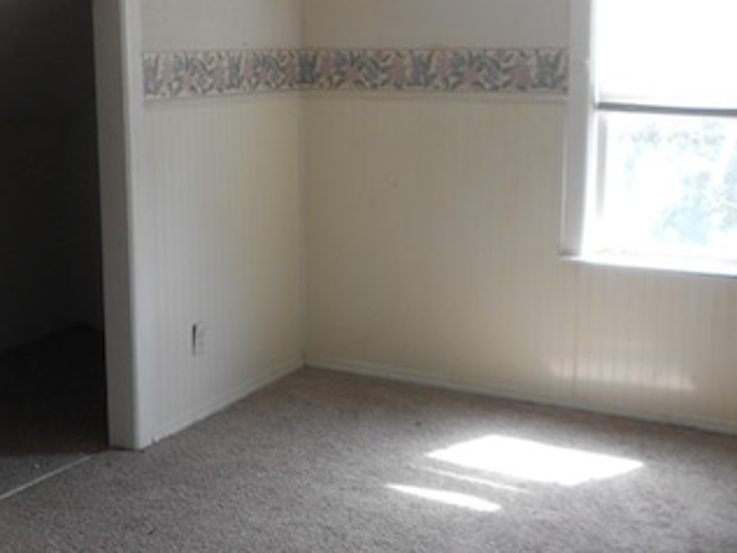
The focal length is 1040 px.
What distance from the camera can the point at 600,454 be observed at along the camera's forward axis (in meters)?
3.88

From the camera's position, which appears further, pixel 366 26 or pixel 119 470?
pixel 366 26

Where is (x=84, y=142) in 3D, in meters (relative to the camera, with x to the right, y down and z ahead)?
(-1.44, -0.68, 5.21)

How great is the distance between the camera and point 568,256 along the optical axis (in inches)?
166

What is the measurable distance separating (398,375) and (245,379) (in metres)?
0.69

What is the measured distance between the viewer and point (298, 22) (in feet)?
14.9

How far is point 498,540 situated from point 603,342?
4.11ft

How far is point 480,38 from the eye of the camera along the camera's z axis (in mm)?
4211

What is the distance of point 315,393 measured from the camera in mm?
4485

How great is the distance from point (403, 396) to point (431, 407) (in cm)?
18

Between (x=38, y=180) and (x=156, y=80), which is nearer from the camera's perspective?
(x=156, y=80)

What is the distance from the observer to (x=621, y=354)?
13.8ft

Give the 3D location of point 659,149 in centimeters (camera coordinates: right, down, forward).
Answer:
(112, -49, 406)

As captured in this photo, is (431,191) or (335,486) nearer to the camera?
(335,486)

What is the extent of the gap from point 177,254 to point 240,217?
0.43 metres

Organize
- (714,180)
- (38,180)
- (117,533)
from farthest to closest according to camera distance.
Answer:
(38,180)
(714,180)
(117,533)

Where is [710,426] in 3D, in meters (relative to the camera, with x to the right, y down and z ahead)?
(1.30, 0.56, 4.10)

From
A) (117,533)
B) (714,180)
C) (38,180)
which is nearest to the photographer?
(117,533)

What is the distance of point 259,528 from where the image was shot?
10.8 feet

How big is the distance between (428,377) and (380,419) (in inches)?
19.3

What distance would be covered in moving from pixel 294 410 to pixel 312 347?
2.00ft

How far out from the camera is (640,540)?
325 cm

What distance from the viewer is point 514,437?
4.02 meters
